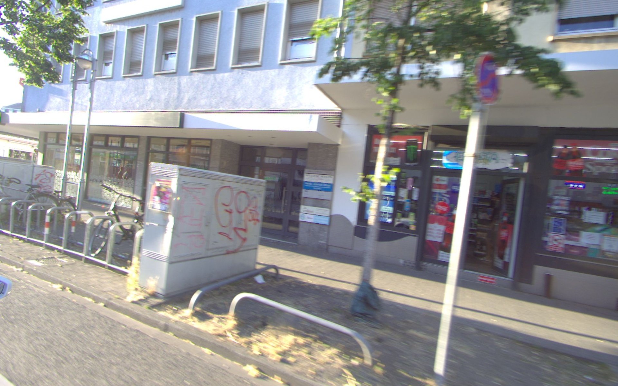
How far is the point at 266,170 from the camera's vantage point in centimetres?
1034

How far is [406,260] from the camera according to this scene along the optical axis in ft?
24.7

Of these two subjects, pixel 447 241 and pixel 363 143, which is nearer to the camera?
pixel 447 241

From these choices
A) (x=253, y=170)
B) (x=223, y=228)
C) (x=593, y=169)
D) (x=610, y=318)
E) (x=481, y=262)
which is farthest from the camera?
(x=253, y=170)

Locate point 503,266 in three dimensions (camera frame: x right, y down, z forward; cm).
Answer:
(432, 139, 711)

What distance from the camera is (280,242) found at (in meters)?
8.97

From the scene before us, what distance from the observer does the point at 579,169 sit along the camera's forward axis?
6.17 m

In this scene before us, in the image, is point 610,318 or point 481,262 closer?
point 610,318

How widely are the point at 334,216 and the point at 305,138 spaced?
208cm

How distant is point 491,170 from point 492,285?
235 centimetres

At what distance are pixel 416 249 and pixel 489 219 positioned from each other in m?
3.30

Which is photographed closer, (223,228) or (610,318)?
(223,228)

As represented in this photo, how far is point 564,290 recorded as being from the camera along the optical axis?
6.20m

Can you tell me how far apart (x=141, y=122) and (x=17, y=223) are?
3715mm

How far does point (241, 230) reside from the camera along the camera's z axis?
5.30 metres

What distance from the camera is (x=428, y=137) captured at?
24.2ft

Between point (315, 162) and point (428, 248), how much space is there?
11.5ft

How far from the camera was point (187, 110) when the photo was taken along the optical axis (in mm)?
10701

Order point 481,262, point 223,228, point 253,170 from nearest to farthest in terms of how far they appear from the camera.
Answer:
point 223,228 → point 481,262 → point 253,170

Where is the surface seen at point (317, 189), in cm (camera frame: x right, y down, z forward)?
(20, -31, 851)

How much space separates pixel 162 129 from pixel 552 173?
9729 millimetres

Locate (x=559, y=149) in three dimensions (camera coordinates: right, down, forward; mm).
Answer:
(4926, -992, 6287)

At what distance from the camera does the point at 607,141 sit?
6.04 m
